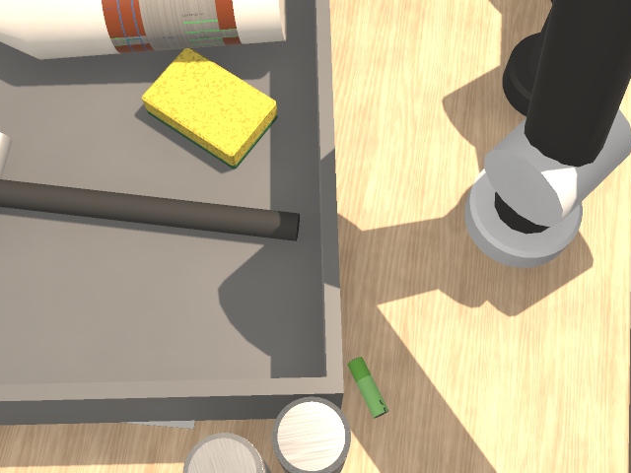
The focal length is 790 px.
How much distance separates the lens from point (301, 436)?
0.526 metres

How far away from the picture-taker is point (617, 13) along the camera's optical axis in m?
0.427

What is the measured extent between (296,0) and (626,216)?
0.384 meters

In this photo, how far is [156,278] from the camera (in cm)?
70.3

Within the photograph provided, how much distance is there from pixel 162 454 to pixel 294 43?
0.409 meters

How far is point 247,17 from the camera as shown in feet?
2.291

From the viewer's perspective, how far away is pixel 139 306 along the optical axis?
693 millimetres

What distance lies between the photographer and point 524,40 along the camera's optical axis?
2.467 ft

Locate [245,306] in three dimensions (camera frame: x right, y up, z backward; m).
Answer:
(-0.062, -0.062, -0.693)

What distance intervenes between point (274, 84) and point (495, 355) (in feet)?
1.081

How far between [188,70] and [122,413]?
322 millimetres

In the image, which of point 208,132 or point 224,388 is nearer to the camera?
point 224,388

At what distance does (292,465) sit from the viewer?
0.520 meters

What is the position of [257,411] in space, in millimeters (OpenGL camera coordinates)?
(-45, -137, -620)

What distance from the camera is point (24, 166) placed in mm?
742

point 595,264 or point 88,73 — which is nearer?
point 595,264

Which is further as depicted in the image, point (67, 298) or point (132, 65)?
point (132, 65)
